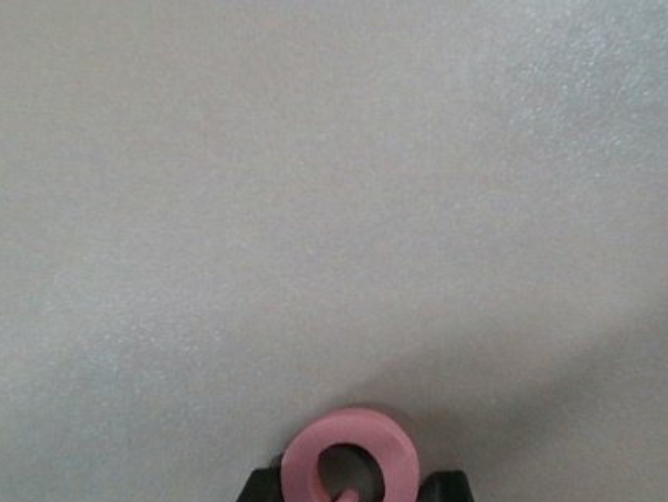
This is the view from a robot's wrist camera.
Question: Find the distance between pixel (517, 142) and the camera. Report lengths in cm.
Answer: 14.6 centimeters

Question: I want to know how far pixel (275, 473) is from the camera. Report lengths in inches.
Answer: 6.1 inches

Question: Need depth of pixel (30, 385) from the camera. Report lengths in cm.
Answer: 17.1 centimeters

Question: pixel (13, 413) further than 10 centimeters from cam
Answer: yes

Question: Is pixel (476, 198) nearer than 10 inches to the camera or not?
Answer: yes

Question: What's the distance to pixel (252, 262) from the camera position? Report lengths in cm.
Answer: 15.9 centimeters

